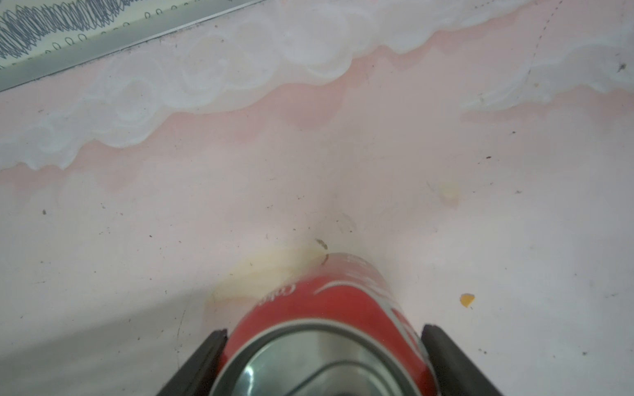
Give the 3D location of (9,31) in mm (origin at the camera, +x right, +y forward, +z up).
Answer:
(-261, 235, 132)

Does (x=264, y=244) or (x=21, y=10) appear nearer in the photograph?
(x=264, y=244)

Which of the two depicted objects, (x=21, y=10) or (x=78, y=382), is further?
(x=21, y=10)

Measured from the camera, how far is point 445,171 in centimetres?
18.4

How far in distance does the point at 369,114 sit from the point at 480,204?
0.307 feet

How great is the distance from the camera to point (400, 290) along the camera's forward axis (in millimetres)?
177

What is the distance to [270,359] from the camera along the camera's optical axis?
0.070 m

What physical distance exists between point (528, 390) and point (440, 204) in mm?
109

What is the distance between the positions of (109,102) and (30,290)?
142 mm

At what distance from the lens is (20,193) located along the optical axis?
22.1 cm

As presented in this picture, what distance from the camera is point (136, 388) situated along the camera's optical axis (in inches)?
7.36

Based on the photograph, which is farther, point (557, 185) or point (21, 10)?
point (21, 10)

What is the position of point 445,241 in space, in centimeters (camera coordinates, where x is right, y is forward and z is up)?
(8.3, 17.8, -2.6)

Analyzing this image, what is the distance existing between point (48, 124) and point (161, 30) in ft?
0.383

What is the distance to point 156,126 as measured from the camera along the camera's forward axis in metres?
0.217

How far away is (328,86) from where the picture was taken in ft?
0.670

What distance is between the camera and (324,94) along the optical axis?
20.4 cm

